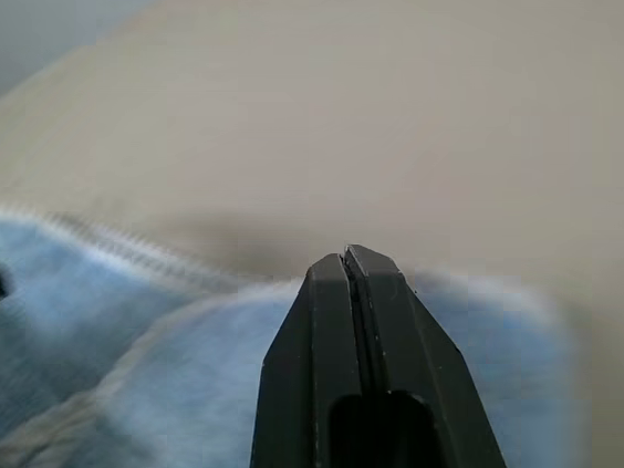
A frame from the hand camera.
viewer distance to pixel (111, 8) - 86.9 centimeters
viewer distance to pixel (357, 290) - 7.8 centimeters
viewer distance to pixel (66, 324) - 16.1 centimeters
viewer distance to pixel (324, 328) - 6.8 centimeters
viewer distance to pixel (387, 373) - 6.0 centimeters
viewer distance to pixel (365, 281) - 7.8 centimeters
